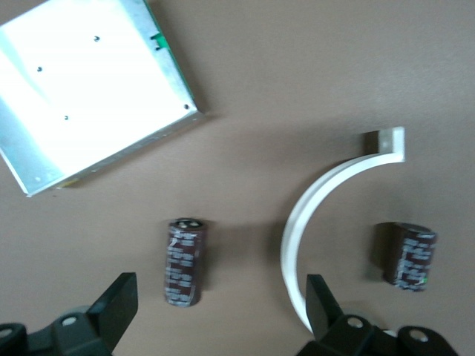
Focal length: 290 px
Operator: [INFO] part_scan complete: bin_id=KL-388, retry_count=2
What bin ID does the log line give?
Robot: The bin ID in the log line is KL-388.
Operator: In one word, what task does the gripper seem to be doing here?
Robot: Picking
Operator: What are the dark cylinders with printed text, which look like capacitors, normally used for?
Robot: Storing electrical charge
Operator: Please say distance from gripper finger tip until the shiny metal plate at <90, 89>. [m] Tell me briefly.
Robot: roughly 0.149 meters
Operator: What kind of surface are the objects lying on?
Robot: A plain, smooth greyish-beige surface
